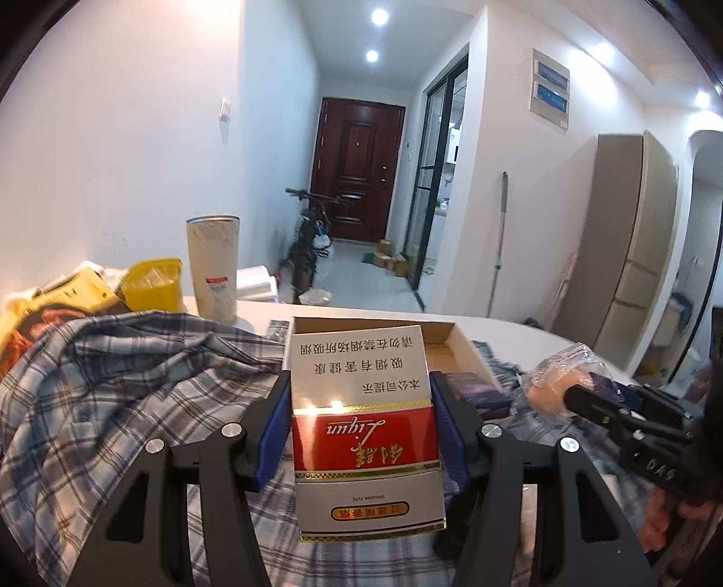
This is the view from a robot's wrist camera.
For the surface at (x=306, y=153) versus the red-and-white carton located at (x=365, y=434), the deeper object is the surface at (x=306, y=153).
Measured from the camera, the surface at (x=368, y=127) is 342.1 centimeters away.
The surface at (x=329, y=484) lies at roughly 8.5 centimeters from the camera.
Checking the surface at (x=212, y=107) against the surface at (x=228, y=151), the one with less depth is the surface at (x=212, y=107).
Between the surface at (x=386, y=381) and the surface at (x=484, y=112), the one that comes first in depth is the surface at (x=386, y=381).
